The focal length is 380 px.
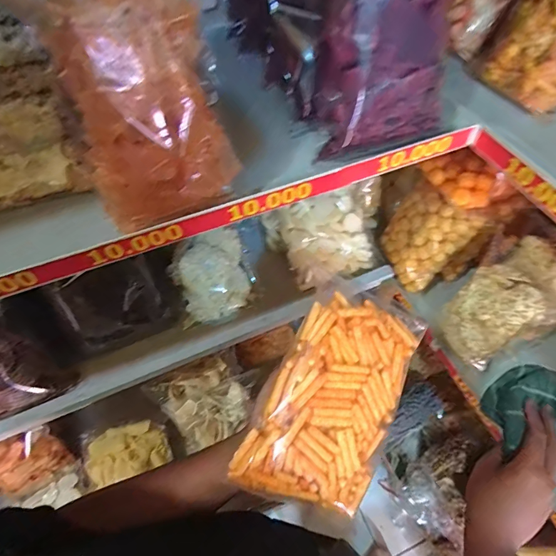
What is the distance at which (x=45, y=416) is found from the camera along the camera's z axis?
59.5cm

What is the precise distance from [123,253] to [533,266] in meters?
0.55

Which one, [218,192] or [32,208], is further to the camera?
[32,208]

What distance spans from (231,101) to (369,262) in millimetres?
381

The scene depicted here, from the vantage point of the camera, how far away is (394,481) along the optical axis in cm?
106.1

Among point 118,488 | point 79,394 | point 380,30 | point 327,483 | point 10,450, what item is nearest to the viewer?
point 380,30

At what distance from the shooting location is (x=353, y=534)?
1218 millimetres

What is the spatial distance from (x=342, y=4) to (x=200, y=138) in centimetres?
17.9

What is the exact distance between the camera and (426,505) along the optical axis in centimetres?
84.0

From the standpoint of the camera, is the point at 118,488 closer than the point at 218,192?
No

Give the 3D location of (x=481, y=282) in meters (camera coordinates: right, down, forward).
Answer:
(0.299, 0.007, 0.559)

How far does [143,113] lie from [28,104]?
0.17 m

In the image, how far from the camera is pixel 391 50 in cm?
35.4

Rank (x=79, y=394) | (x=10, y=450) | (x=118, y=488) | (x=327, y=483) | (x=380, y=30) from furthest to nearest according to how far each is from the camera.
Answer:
(x=10, y=450) > (x=79, y=394) > (x=118, y=488) > (x=327, y=483) > (x=380, y=30)

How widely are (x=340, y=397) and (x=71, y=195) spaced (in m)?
0.36

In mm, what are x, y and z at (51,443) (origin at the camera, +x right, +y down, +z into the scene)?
(-466, 340, 781)

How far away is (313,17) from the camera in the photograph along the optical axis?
366 mm

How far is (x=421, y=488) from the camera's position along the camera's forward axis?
87.7 cm

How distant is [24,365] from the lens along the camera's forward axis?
0.58 m

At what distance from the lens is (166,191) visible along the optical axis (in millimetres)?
343

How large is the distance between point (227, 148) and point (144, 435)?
0.67 metres

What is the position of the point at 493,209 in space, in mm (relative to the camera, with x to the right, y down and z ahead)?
(338, -107, 596)
